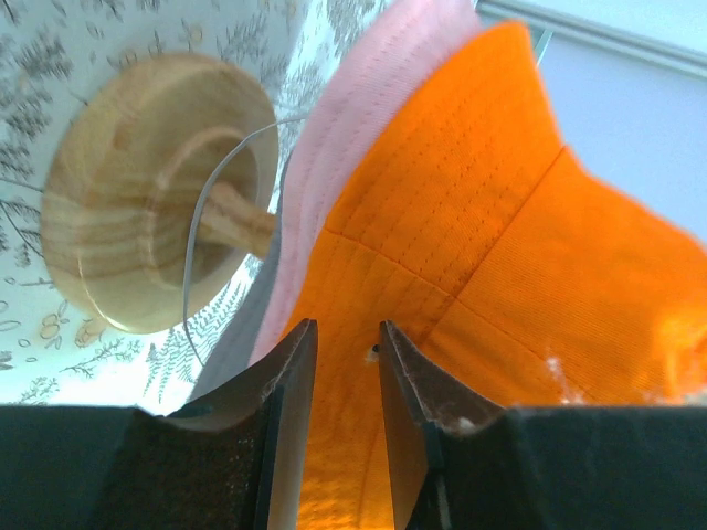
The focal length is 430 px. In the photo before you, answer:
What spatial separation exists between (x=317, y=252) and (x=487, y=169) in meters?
0.066

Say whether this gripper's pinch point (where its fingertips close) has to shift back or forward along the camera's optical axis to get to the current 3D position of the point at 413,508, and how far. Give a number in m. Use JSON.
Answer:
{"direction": "back", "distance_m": 0.082}

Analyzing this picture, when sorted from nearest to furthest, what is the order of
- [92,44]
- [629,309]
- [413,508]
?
[413,508] < [629,309] < [92,44]

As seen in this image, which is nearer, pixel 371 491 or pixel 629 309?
pixel 629 309

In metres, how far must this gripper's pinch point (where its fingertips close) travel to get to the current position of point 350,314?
0.004

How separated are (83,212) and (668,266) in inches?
8.42

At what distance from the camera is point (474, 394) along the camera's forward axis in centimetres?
8.4

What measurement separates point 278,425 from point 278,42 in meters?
0.266

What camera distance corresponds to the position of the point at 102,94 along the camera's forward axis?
0.174 m

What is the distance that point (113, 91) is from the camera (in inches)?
6.84

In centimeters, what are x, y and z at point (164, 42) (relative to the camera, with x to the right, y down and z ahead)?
(-8.8, -10.4, 19.3)

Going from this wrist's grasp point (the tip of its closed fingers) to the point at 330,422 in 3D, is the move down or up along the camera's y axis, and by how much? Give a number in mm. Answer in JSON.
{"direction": "down", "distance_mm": 36}

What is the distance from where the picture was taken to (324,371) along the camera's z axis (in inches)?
5.88

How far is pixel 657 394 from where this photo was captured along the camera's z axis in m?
0.135

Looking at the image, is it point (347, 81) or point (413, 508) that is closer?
point (413, 508)

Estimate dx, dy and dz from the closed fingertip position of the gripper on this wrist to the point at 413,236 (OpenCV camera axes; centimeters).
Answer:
(2.3, -3.0, -0.1)

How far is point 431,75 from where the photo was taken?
149mm

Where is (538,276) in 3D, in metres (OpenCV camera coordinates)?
(0.063, 0.002, 0.148)

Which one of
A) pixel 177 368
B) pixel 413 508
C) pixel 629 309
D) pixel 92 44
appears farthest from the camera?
pixel 177 368

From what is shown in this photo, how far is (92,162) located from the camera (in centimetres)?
16.4

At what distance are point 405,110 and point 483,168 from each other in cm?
3.4

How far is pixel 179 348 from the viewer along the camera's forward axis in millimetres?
322

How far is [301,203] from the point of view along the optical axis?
0.491 ft

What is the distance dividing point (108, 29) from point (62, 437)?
18.7 cm

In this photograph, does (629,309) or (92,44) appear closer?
(629,309)

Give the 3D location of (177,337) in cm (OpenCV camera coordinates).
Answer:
(-13.1, 4.8, 31.2)
